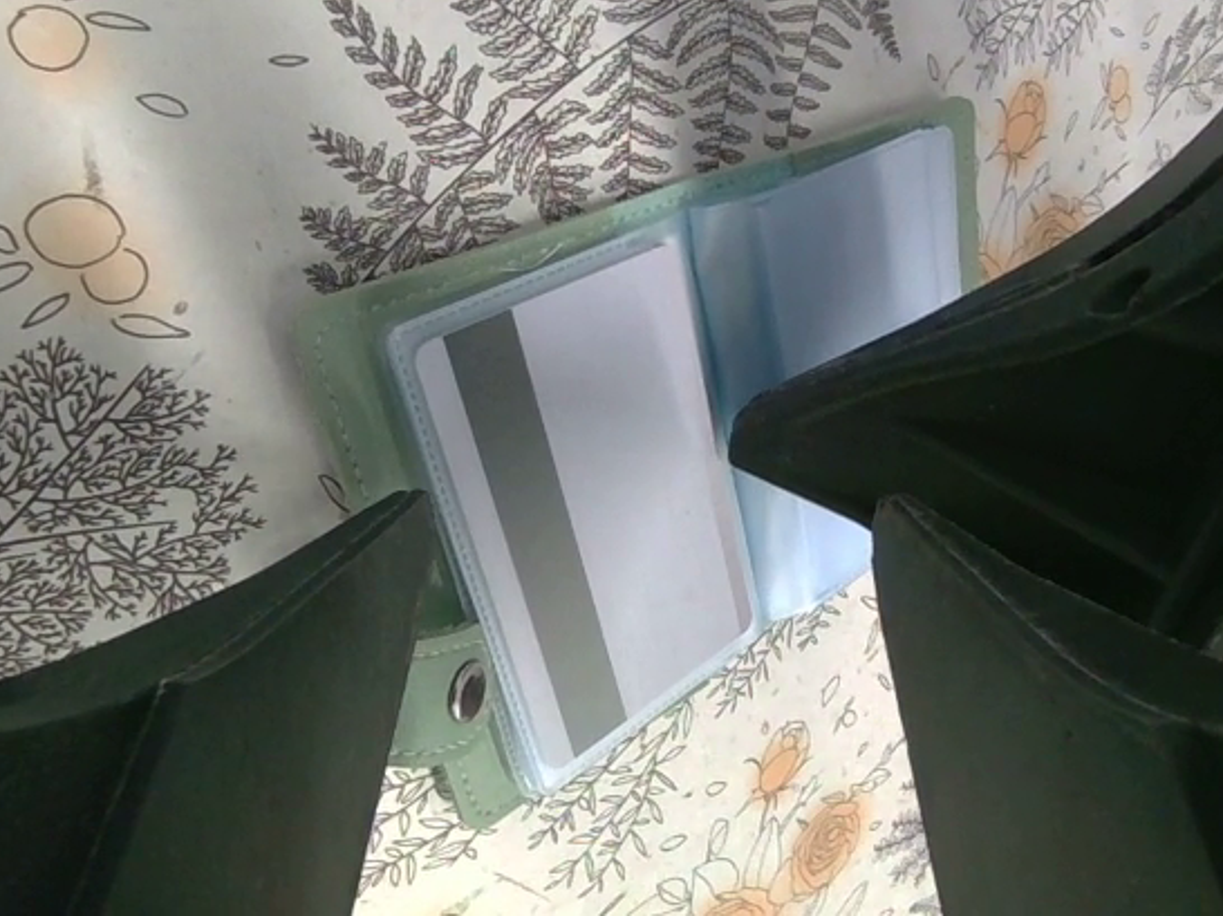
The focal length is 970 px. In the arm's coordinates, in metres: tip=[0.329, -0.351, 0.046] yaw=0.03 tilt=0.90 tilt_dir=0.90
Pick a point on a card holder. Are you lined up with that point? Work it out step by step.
Card holder: at (673, 301)
Where the gripper would land if lowered straight down: (561, 468)
Error right in the picture ≈ 0.025 m
Error up in the picture ≈ 0.027 m
Picture right, in the arm's axes = (cos(yaw), sin(yaw)) = (cos(0.03), sin(0.03)) = (1.000, 0.030)
Picture up, in the arm's axes = (-sin(yaw), cos(yaw)) = (-0.030, 1.000)
Move = error right * picture right + error up * picture up = 0.025 * (1.000, 0.030) + 0.027 * (-0.030, 1.000) = (0.024, 0.028) m
New position = tip + move = (0.329, -0.351) + (0.024, 0.028) = (0.353, -0.323) m
Distance to move = sqrt(0.024^2 + 0.028^2) = 0.037 m
Lined up (within 0.02 m)? 0.037 >= 0.02, so no
